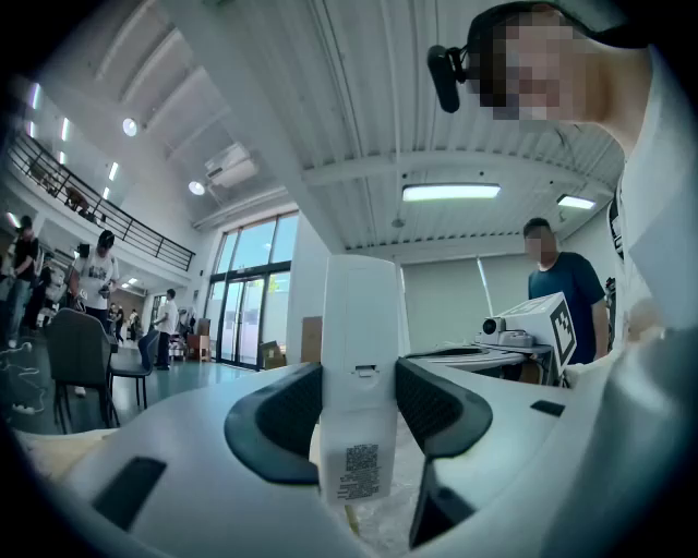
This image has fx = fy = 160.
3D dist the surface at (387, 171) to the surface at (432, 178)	0.685 m
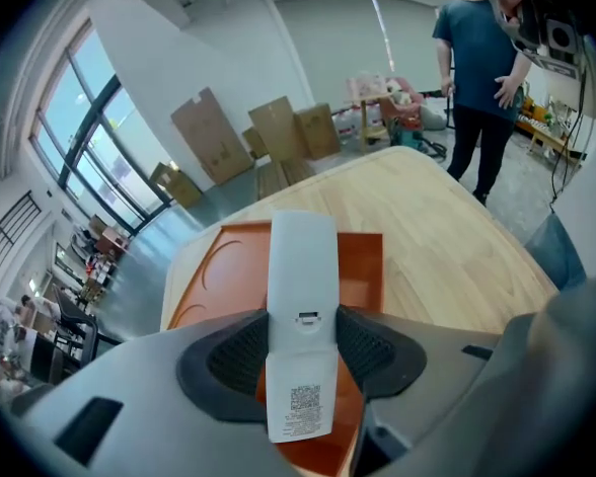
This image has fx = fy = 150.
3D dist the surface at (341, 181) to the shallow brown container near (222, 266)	0.324 m
